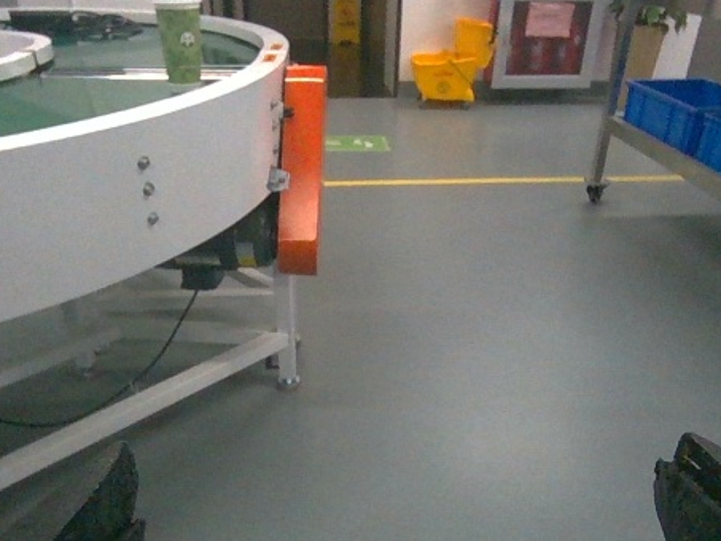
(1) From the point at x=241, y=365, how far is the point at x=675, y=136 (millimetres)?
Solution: Roughly 1779 mm in a straight line.
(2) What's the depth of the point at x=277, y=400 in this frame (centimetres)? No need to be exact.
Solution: 167 cm, roughly.
